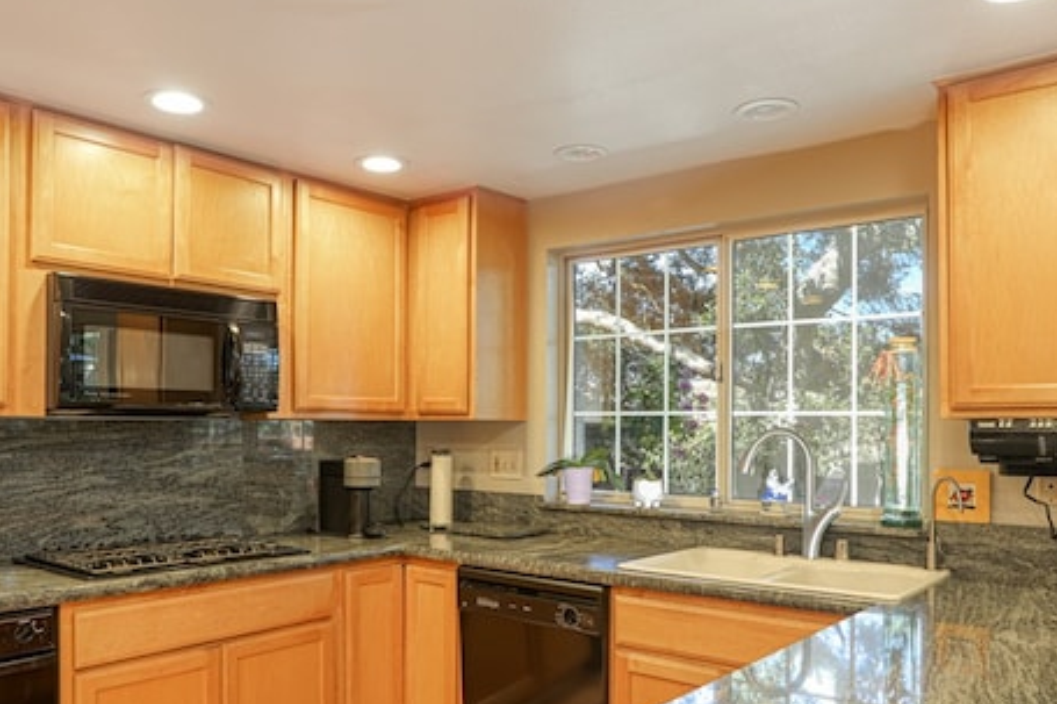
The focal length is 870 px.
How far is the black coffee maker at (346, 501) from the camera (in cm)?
336.9
